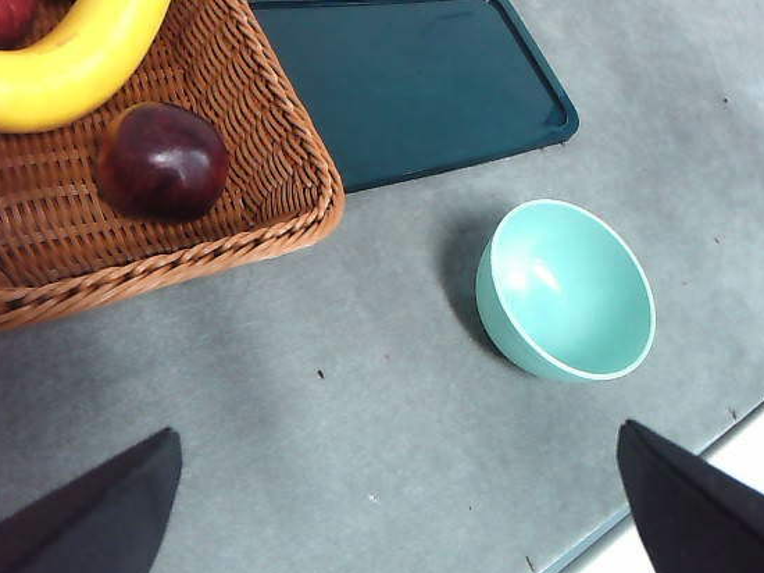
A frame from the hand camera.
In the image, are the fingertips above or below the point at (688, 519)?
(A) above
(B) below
(A) above
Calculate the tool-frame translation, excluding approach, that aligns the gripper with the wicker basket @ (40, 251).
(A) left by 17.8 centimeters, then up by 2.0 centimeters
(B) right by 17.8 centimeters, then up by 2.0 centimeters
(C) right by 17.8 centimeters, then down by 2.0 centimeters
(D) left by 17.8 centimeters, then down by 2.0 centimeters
(D) left by 17.8 centimeters, then down by 2.0 centimeters
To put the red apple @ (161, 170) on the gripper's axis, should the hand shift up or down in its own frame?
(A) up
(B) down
(A) up
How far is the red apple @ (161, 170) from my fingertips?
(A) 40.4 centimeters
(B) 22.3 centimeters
(B) 22.3 centimeters
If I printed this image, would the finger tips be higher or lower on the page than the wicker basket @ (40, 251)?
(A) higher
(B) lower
(B) lower
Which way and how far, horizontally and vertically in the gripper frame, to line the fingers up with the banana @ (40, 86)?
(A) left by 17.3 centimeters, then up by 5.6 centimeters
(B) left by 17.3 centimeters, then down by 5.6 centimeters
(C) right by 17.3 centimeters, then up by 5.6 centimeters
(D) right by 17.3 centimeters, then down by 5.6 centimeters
(A) left by 17.3 centimeters, then up by 5.6 centimeters
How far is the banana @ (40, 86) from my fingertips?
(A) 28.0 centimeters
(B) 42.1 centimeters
(A) 28.0 centimeters
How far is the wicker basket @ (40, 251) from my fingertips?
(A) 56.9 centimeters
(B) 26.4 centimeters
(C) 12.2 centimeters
(B) 26.4 centimeters
